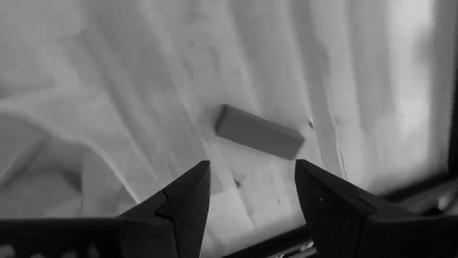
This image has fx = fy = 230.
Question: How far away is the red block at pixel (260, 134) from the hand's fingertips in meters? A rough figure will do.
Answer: 0.09

